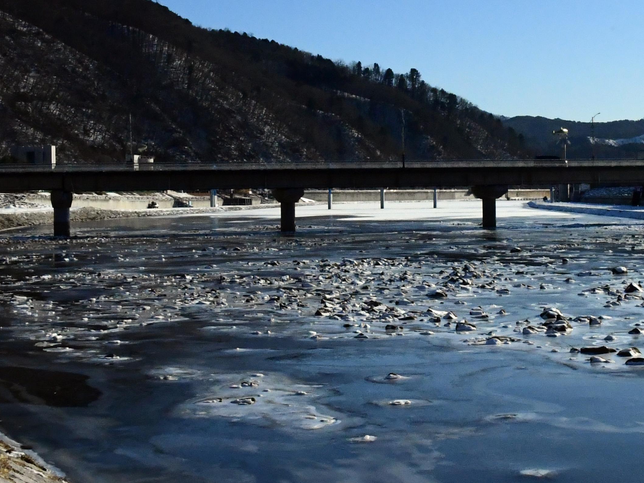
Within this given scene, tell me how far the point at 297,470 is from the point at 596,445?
3.64 metres

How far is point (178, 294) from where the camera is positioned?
37436 mm

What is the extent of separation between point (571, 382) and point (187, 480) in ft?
24.5

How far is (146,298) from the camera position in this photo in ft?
119

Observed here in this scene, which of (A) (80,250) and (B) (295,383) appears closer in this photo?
(B) (295,383)

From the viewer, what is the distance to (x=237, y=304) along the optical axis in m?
33.3

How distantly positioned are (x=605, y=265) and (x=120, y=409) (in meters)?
34.5

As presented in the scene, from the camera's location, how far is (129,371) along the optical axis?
2099cm

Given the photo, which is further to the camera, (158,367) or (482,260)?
(482,260)

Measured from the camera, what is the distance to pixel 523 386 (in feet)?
59.1

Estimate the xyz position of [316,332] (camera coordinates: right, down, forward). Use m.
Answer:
(-0.09, 2.03, 25.97)

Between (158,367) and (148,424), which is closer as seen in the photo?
(148,424)

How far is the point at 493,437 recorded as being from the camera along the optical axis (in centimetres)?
1450

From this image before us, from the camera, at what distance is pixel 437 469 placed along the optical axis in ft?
43.1

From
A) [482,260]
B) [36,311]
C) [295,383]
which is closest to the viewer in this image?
[295,383]

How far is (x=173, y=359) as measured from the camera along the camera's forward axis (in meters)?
22.3

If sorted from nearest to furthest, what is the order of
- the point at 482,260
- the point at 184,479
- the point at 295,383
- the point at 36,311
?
the point at 184,479 < the point at 295,383 < the point at 36,311 < the point at 482,260

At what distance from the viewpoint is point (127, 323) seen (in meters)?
29.0

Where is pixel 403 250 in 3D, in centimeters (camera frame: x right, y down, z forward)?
(459, 53, 6368)

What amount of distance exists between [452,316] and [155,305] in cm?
970

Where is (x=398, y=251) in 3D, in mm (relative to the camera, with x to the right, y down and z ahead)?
(4285, 549, 63437)

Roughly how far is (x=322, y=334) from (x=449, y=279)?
15.9m

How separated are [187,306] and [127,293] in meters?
5.66
